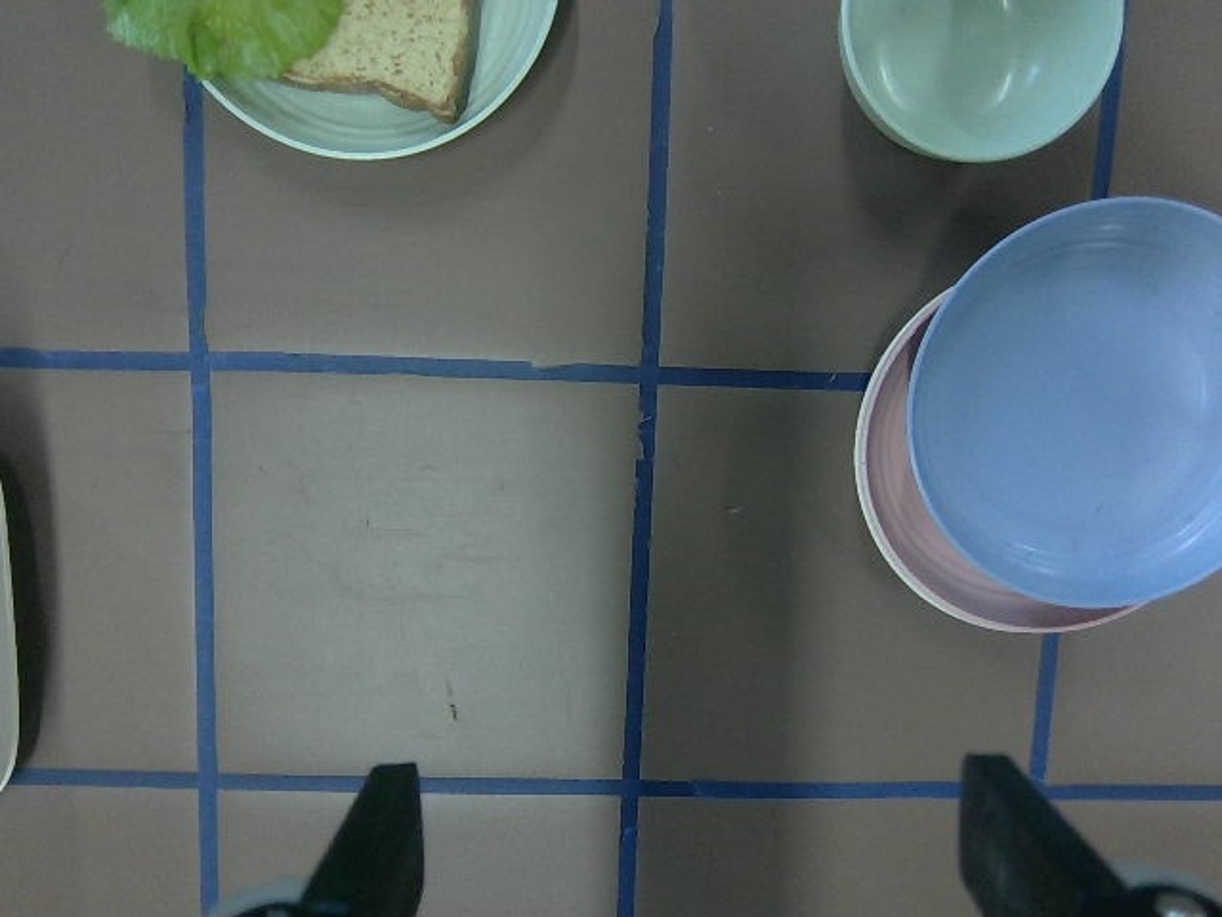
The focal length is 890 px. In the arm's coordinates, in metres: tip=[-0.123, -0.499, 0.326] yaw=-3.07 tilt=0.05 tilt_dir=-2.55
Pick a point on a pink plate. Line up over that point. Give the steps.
Pink plate: pixel (917, 554)
Where the gripper would land: (614, 513)
Error right in the picture ≈ 0.166 m
Error up in the picture ≈ -0.025 m
Picture right, in the arm's axes = (cos(yaw), sin(yaw)) = (cos(-3.07), sin(-3.07)) = (-0.997, -0.072)
Picture up, in the arm's axes = (-sin(yaw), cos(yaw)) = (0.072, -0.997)
Move = error right · picture right + error up · picture up = 0.166 · (-0.997, -0.072) + (-0.025) · (0.072, -0.997) = (-0.167, 0.013) m
Goal = tip + move = (-0.123, -0.499) + (-0.167, 0.013) = (-0.290, -0.486) m
Length of the move = √((-0.167)² + 0.013²) = 0.168 m
Lined up before moving (within 0.02 m)? 0.168 ≥ 0.02, so no
